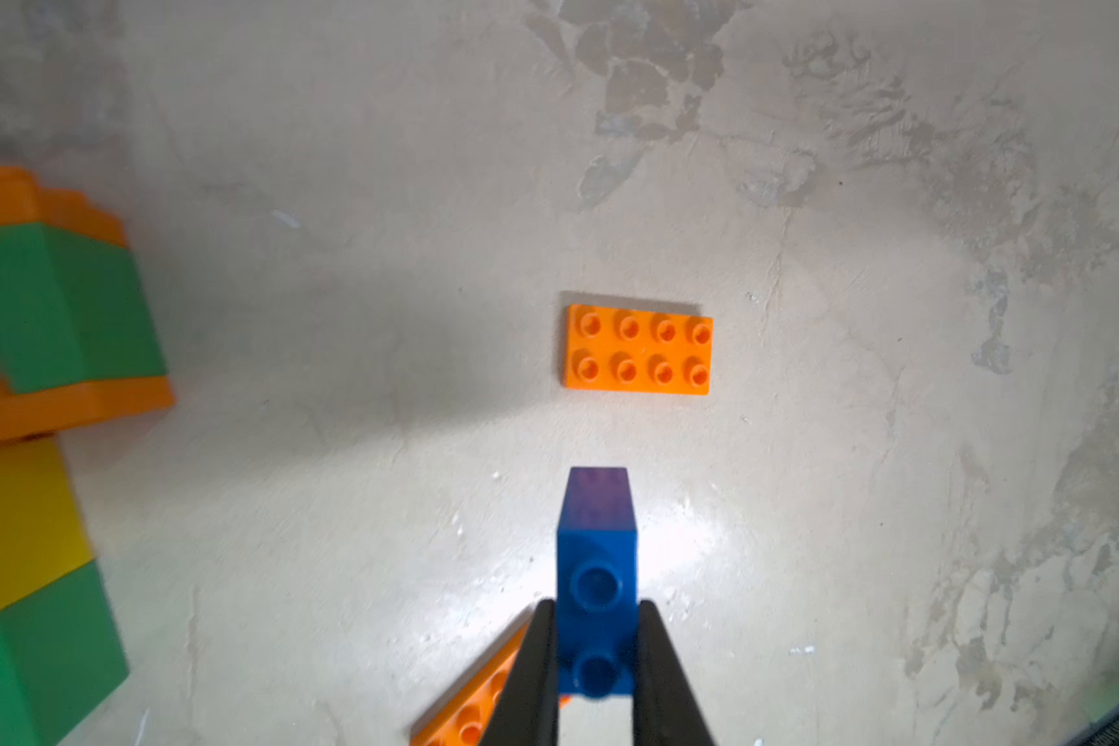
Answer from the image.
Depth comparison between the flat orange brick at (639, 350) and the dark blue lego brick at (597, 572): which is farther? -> The flat orange brick.
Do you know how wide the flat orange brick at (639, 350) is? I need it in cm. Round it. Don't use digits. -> Three centimetres.
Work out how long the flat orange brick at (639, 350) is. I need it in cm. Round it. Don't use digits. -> Six centimetres.
